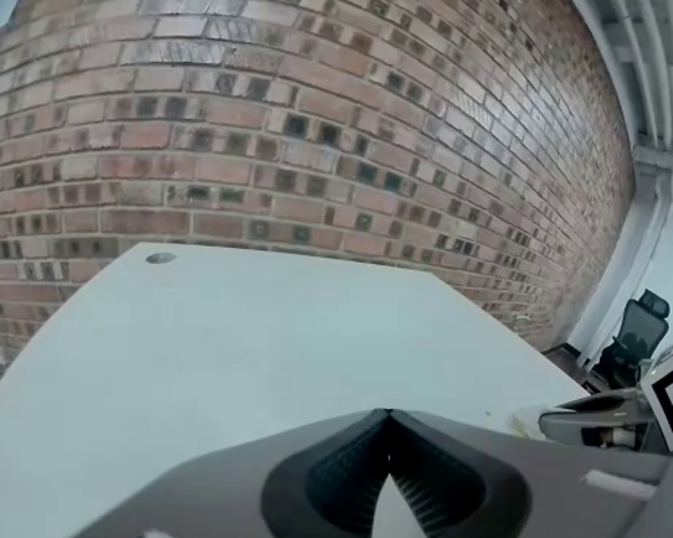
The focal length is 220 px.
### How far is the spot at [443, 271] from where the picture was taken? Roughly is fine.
73 cm, roughly.

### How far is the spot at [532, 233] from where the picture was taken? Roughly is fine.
79 cm, roughly.

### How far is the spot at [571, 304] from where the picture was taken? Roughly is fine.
135 cm, roughly.

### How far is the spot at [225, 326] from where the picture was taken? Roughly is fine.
26 cm, roughly.

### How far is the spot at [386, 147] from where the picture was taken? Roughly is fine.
52 cm, roughly.

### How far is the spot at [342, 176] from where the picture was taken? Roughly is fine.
53 cm, roughly.

